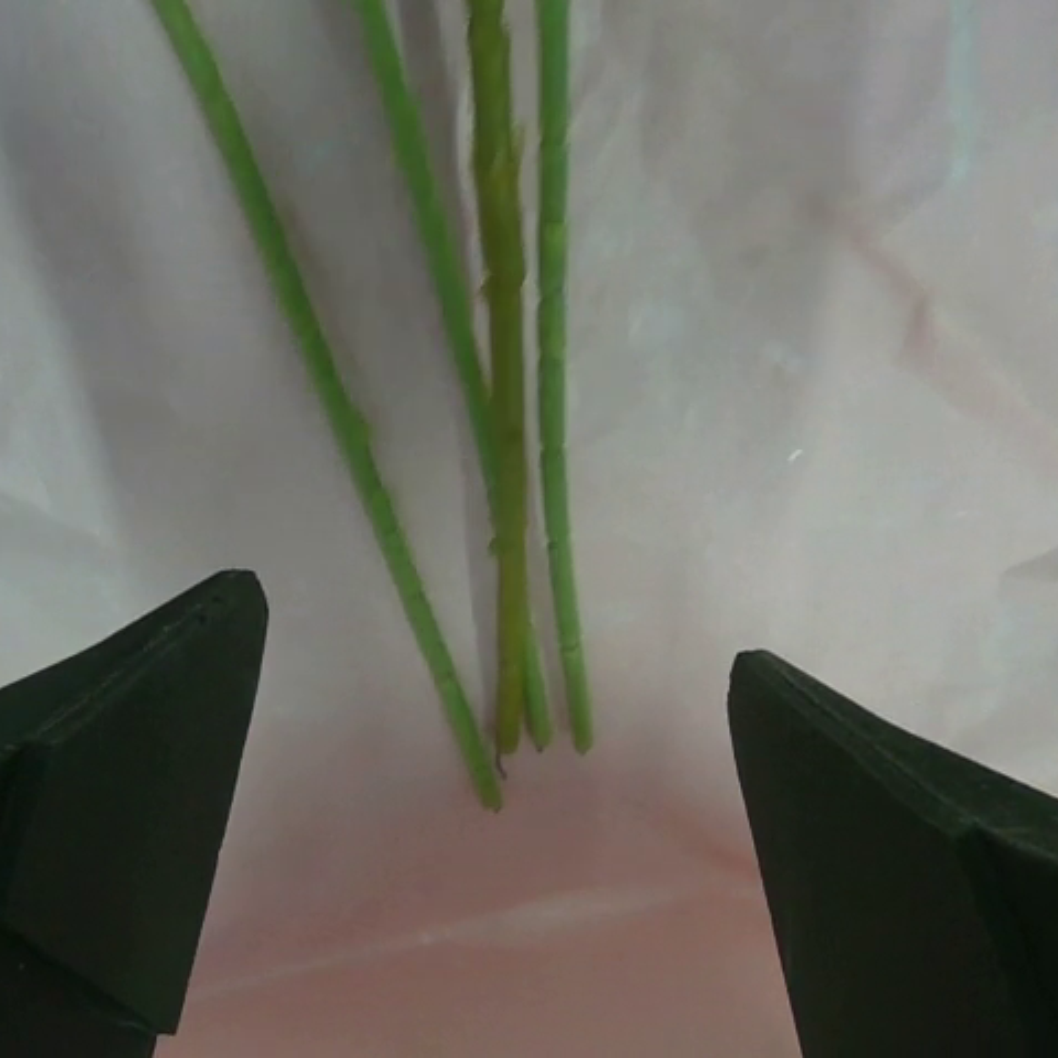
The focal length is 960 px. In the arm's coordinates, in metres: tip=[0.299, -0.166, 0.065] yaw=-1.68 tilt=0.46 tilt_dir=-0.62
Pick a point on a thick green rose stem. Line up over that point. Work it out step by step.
Thick green rose stem: at (206, 71)
Where the gripper would land: (427, 519)
Offset right in the image ~ -0.034 m
Offset up in the image ~ 0.082 m
Image right, in the arm's axes = (cos(yaw), sin(yaw)) = (cos(-1.68), sin(-1.68)) = (-0.109, -0.994)
Image up, in the arm's axes = (-sin(yaw), cos(yaw)) = (0.994, -0.109)
Move = offset right * image right + offset up * image up = -0.034 * (-0.109, -0.994) + 0.082 * (0.994, -0.109) = (0.085, 0.025) m
New position = tip + move = (0.299, -0.166) + (0.085, 0.025) = (0.384, -0.141) m
Length of the move = sqrt(0.085**2 + 0.025**2) = 0.089 m
Lined up to begin with (within 0.02 m)? 0.089 >= 0.02, so no
